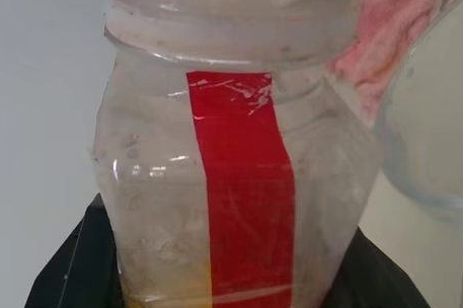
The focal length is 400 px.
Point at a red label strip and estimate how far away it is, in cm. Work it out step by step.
Pixel: (248, 168)
Edges: (210, 238), (292, 231)
Apparent size = sqrt((292 - 210)^2 + (238 - 231)^2) = 82 px
Physical size: about 1.2 cm
Depth = focal length * physical size / apparent size = 400 * 1.2 / 82 = 5.9 cm
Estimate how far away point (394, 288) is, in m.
0.062
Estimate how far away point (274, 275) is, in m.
0.061
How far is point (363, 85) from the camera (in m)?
0.403
